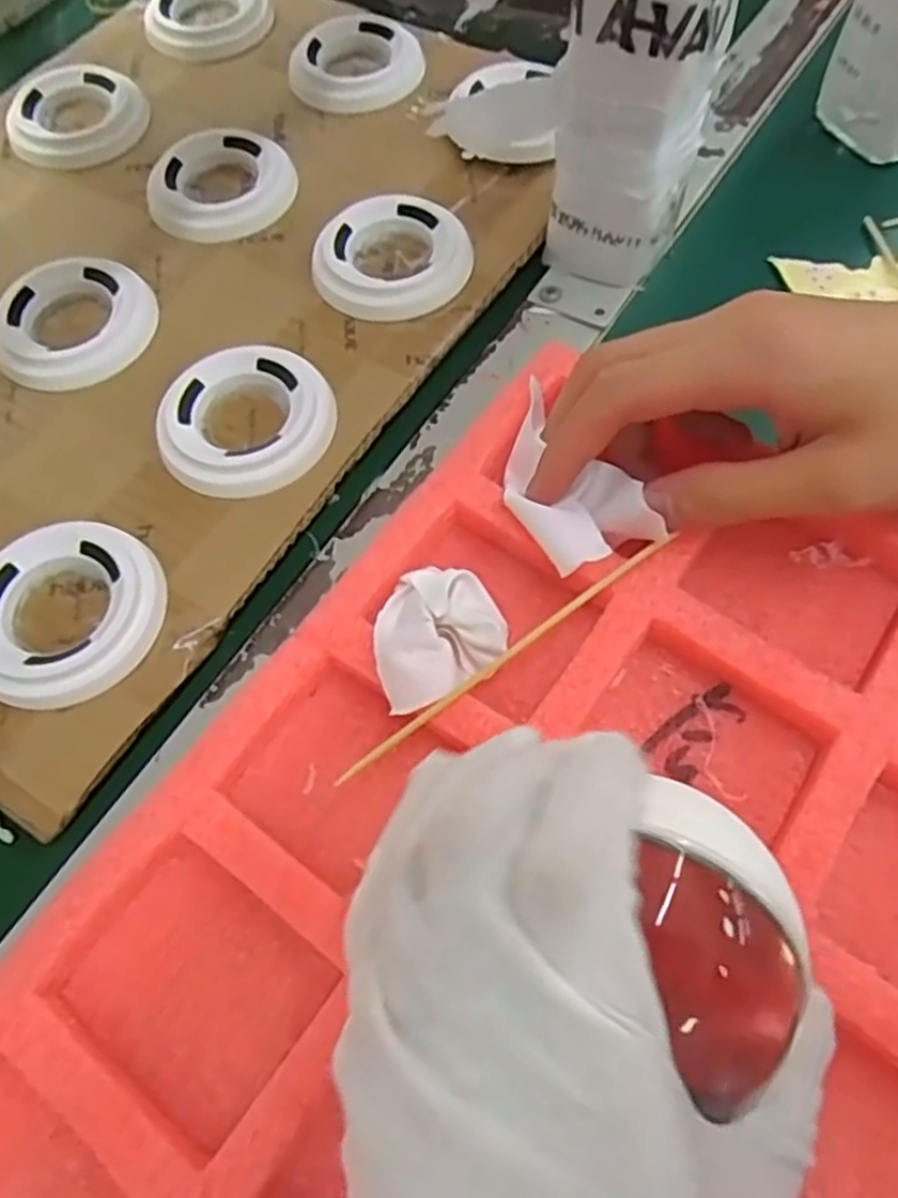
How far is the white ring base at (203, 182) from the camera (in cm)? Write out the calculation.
Endpoints: (146, 188), (298, 188)
True size ≈ 7.4 cm
Size in the image = 298 − 146 = 152 px
Focal length ≈ 790 px
Depth = focal length × true size ÷ size in the image = 790 × 7.4 ÷ 152 = 38.5 cm
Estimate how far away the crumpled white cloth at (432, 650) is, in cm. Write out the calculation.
Endpoints: (420, 568), (419, 710)
True size ≈ 4.6 cm
Size in the image = √((420 − 419)² + (710 − 568)²) = 142 px
Depth = focal length × true size ÷ size in the image = 790 × 4.6 ÷ 142 = 25.6 cm
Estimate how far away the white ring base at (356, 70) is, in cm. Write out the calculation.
Endpoints: (288, 66), (425, 65)
True size ≈ 7.4 cm
Size in the image = √((425 − 288)² + (66 − 65)²) = 137 px
Depth = focal length × true size ÷ size in the image = 790 × 7.4 ÷ 137 = 42.7 cm
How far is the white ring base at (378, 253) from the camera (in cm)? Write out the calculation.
Endpoints: (311, 258), (474, 258)
True size ≈ 7.3 cm
Size in the image = 474 − 311 = 163 px
Depth = focal length × true size ÷ size in the image = 790 × 7.3 ÷ 163 = 35.4 cm
